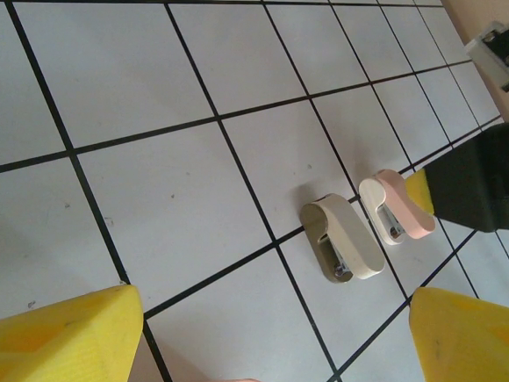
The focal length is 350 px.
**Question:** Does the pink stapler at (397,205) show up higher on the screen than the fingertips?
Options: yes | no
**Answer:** yes

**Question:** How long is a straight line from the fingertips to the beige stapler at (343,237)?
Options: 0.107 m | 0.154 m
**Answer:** 0.154 m

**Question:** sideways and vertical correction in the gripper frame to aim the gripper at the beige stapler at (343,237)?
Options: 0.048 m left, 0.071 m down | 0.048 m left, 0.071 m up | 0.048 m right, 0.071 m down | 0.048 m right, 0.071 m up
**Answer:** 0.048 m right, 0.071 m down

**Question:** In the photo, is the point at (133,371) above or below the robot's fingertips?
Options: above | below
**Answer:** below

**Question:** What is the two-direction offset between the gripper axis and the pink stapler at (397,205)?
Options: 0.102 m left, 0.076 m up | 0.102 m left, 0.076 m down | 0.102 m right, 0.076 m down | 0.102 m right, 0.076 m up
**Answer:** 0.102 m right, 0.076 m down

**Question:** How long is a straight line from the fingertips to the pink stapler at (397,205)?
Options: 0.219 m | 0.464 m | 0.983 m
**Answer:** 0.219 m

